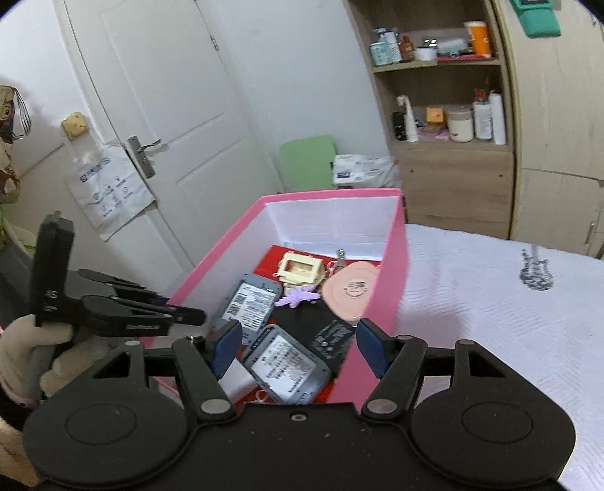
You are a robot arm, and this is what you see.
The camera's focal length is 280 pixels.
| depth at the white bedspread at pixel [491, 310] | 27.0 centimeters. |
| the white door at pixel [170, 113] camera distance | 109.8 centimeters. |
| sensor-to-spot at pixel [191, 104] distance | 117.6 centimeters. |
